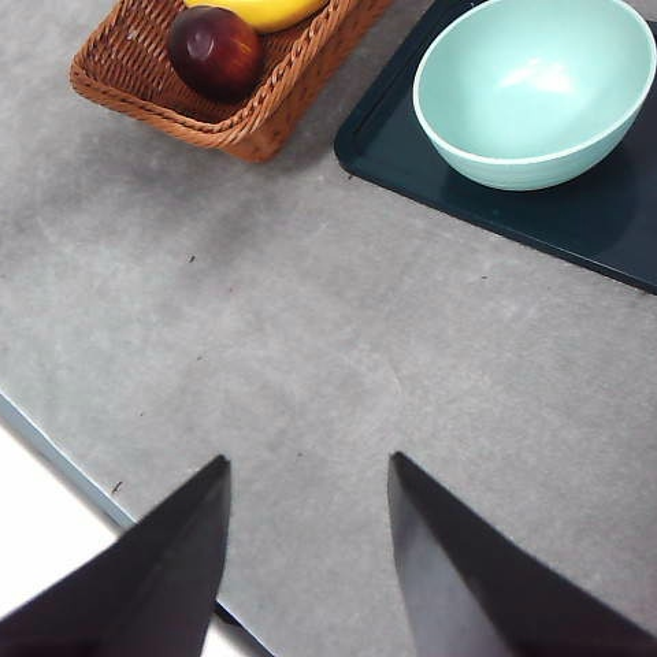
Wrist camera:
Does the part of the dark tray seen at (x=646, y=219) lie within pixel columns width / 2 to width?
yes
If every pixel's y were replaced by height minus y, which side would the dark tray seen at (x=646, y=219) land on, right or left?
right
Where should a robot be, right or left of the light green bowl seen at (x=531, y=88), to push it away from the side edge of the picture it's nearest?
right
